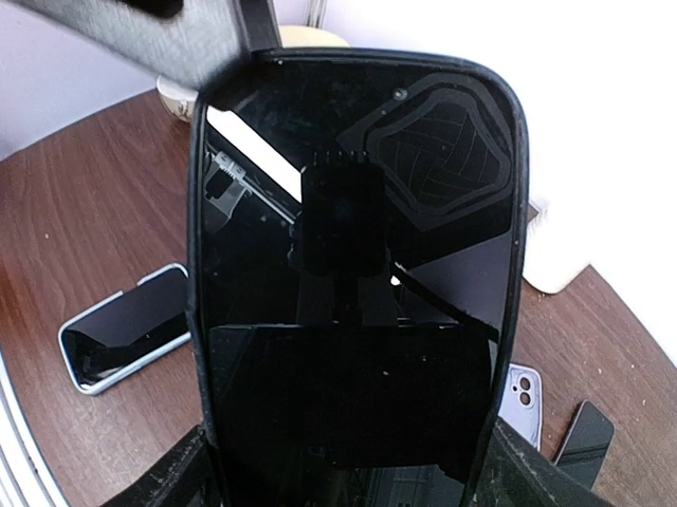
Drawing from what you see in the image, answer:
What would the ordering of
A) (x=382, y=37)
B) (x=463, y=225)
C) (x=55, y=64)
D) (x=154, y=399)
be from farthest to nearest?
(x=382, y=37)
(x=55, y=64)
(x=154, y=399)
(x=463, y=225)

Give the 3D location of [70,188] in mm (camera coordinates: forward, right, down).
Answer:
(360, -347, -79)

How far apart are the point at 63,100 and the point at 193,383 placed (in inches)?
19.58

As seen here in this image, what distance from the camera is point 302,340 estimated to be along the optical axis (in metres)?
0.075

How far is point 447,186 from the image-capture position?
7.4 cm

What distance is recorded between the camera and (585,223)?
406 millimetres

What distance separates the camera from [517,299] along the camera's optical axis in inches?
2.99

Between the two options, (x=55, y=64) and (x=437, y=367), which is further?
(x=55, y=64)

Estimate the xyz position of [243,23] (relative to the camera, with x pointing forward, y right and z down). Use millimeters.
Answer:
(59, -20, -45)

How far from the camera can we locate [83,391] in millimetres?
243

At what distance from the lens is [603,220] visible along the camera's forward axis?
1.536 feet

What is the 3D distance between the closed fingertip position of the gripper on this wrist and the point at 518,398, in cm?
32.5

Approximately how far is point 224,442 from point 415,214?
0.229 feet

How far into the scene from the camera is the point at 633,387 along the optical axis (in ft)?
1.230

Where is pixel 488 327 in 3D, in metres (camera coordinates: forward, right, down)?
(0.076, 0.033, 0.018)

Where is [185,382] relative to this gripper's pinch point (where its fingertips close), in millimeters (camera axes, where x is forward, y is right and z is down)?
(190, -141, 62)

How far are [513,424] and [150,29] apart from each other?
407mm

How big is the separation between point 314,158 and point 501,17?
54.8 cm

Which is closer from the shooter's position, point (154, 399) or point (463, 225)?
point (463, 225)

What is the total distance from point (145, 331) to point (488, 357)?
1.004 feet

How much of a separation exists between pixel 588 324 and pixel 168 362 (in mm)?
520

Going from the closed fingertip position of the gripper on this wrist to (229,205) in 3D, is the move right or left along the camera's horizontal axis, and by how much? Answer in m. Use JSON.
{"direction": "left", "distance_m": 0.026}

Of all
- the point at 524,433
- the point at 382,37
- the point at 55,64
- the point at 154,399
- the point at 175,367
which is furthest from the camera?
the point at 382,37

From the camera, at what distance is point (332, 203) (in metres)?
0.074

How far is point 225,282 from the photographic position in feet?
0.240

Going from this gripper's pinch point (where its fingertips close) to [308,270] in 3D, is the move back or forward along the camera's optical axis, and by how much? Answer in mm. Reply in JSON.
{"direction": "back", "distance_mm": 18}
